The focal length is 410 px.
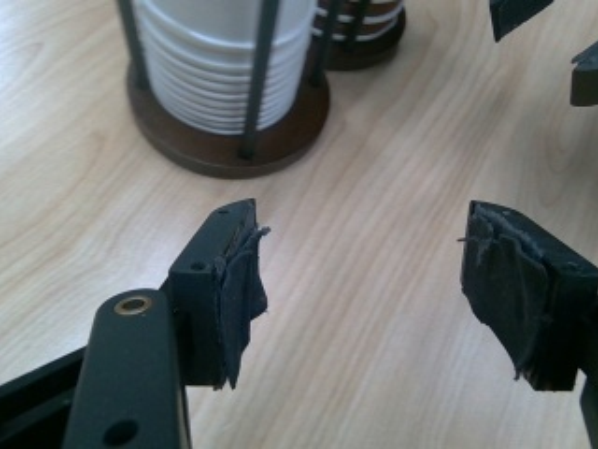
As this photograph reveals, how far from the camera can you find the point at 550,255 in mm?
74

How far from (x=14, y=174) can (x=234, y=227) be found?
15.2 cm

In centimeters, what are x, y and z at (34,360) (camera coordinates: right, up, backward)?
(-10.1, -5.2, -16.0)

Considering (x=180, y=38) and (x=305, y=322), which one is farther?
(x=305, y=322)

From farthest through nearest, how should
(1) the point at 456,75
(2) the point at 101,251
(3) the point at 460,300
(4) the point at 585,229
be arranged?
(1) the point at 456,75
(4) the point at 585,229
(3) the point at 460,300
(2) the point at 101,251

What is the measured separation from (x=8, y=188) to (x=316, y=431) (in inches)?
6.72

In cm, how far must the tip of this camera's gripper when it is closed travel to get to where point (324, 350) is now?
8.8

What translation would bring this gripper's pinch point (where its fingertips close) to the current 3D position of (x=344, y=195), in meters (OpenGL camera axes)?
(0.009, 0.017, -0.106)

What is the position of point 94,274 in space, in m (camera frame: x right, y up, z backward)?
(-0.087, -0.021, -0.177)

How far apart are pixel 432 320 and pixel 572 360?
125 mm

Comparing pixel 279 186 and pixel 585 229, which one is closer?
pixel 279 186

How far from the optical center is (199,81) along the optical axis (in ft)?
0.578

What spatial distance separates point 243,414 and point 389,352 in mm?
69

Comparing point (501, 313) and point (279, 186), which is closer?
point (501, 313)

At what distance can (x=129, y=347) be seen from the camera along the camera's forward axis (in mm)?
62

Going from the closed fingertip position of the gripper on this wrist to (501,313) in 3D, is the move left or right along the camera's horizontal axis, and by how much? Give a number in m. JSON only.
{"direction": "right", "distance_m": 0.029}

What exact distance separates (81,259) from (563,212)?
0.264m

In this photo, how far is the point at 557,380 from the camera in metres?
0.075

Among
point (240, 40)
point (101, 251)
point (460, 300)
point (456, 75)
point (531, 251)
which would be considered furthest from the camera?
point (456, 75)

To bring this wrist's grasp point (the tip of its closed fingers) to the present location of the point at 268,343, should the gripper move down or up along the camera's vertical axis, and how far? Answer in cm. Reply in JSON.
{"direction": "down", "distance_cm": 5.0}

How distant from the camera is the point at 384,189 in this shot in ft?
0.730

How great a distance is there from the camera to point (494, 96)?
272mm

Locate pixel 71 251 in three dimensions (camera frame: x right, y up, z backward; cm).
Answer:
(-9.7, -1.2, -17.9)

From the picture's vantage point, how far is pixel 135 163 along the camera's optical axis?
20.2 cm

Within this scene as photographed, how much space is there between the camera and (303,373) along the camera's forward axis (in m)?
0.174

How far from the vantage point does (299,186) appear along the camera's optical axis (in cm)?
21.4

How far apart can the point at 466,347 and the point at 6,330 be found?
0.648 ft
